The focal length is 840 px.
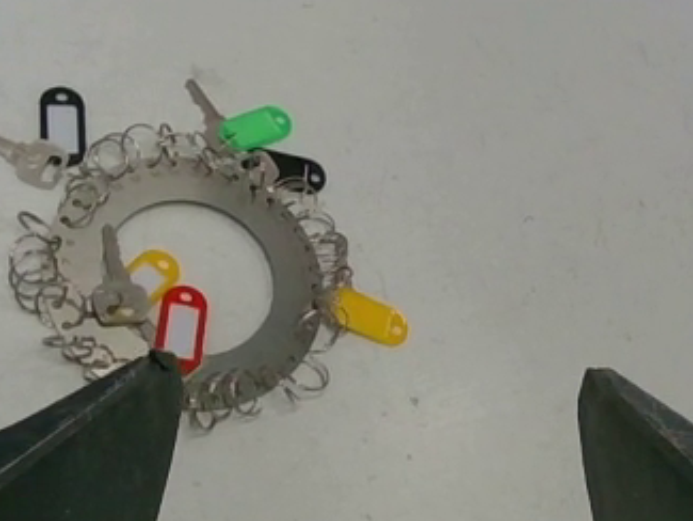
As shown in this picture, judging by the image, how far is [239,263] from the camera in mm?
444

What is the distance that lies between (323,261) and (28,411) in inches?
6.67

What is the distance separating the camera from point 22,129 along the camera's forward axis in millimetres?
435

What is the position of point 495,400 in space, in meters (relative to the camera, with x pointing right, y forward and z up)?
(0.084, 0.462, -0.078)

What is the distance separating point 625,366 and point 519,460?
0.359ft

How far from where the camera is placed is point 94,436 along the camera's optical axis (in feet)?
0.372

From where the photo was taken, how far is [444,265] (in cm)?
49.5

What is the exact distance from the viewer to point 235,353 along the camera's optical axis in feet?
1.369

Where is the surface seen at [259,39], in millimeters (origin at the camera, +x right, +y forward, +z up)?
(-53, 525, 136)

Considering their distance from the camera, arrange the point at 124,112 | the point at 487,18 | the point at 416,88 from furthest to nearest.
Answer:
the point at 487,18
the point at 416,88
the point at 124,112

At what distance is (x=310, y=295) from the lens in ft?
1.462

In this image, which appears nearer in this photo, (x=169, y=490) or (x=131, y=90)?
(x=169, y=490)

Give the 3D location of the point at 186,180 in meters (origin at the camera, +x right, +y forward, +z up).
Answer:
(-0.084, 0.454, 0.042)

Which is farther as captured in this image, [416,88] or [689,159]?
[689,159]

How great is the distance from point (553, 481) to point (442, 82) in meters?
0.274

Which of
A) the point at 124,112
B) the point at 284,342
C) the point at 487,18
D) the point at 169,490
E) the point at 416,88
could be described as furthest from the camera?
the point at 487,18

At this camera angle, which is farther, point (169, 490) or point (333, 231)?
point (333, 231)

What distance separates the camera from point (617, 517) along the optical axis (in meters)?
0.119

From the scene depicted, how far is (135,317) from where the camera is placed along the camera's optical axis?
0.407 m

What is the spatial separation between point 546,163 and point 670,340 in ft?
0.476

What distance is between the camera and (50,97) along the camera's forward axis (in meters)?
0.449

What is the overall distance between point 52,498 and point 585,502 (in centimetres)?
40.3

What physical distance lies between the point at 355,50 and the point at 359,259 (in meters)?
0.158
